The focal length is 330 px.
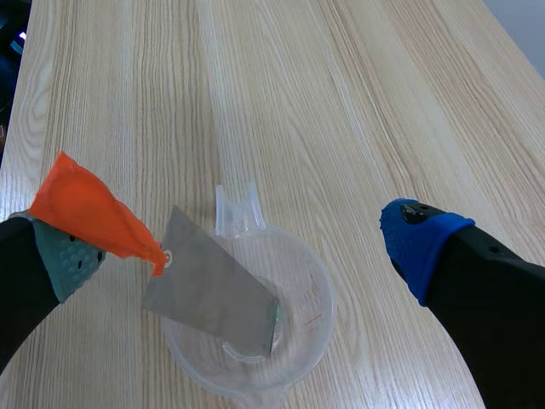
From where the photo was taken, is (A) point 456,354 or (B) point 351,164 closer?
(A) point 456,354

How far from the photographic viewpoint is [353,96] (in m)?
0.37

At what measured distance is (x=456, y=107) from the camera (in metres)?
0.37

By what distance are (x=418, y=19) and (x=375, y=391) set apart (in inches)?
17.44

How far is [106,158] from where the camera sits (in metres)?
0.32

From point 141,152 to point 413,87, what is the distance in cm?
30.5

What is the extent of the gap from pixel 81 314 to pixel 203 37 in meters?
0.33

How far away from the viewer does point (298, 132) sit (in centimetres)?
34.3

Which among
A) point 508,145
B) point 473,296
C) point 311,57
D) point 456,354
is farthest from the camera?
point 311,57

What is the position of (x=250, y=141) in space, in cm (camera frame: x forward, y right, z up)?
(33.5, -2.7, 6.1)

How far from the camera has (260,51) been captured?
39.5cm

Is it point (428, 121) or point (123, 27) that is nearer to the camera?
point (428, 121)

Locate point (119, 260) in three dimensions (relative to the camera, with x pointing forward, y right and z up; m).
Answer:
(0.276, -0.132, -0.048)

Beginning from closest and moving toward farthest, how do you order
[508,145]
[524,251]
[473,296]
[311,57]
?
[473,296], [524,251], [508,145], [311,57]

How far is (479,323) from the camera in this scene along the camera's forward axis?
75 millimetres

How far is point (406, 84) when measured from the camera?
381 millimetres

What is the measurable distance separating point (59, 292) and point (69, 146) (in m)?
0.28

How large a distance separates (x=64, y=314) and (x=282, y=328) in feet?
0.55

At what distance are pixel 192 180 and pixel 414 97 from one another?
0.26 metres

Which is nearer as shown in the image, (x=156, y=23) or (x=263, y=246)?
(x=263, y=246)

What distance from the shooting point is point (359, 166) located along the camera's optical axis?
1.077 feet

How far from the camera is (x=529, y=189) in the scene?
32.4 centimetres

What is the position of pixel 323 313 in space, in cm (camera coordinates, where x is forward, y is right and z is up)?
(18.6, 2.5, -6.2)
